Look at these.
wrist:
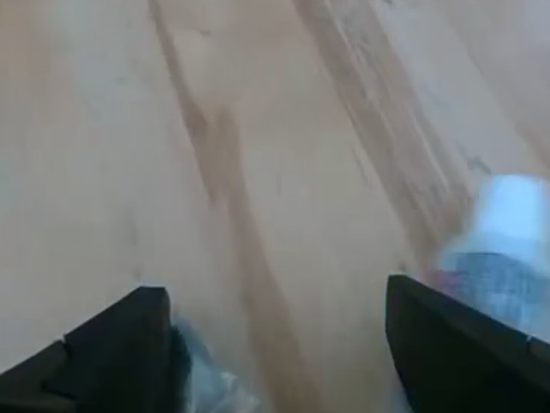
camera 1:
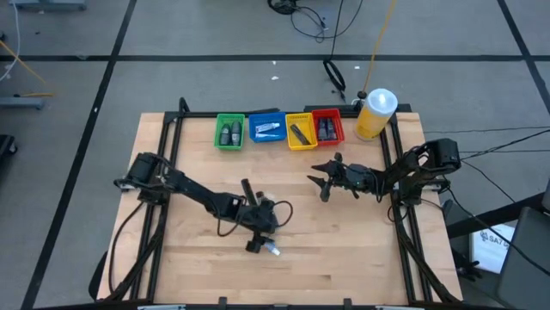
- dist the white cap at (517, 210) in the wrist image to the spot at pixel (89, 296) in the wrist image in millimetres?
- 110 millimetres
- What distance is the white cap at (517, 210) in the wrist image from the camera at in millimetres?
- 130 millimetres
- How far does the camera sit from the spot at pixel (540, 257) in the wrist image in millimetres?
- 126 millimetres
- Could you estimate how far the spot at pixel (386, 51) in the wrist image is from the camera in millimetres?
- 157 millimetres
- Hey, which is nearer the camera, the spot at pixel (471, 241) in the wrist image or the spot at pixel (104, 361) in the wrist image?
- the spot at pixel (104, 361) in the wrist image
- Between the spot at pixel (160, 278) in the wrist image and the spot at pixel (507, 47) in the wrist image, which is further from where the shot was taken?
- the spot at pixel (507, 47) in the wrist image
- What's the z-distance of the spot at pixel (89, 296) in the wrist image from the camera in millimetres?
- 115 millimetres
